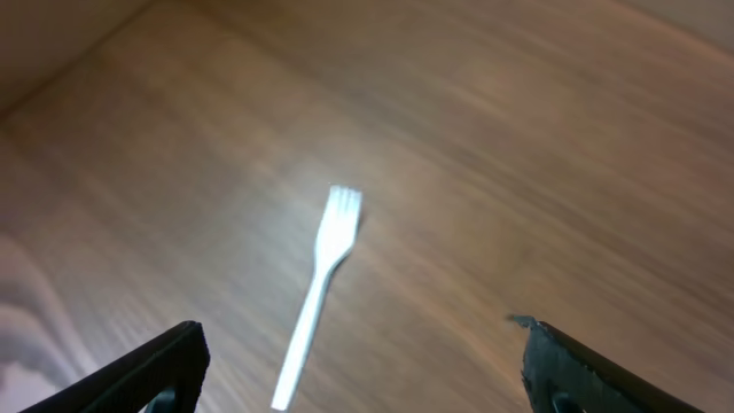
gripper moves left: farther from the fork at 337,230? (yes/no)
Answer:
no
Are my jaws positioned on the left of the white handle at 302,339? (yes/no)
Answer:
no
On screen, relative to the white handle at 302,339, is the fork at 337,230 up or down?
Answer:
up
